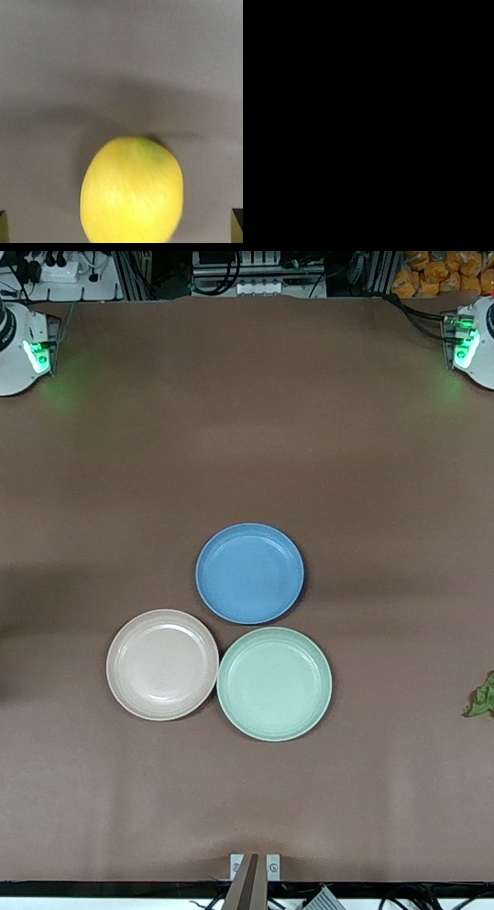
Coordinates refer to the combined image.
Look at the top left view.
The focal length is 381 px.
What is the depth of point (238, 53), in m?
0.22
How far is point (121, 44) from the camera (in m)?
0.23
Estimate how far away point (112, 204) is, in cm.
19.7
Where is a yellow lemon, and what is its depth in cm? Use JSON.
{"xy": [131, 199], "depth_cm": 19.6}
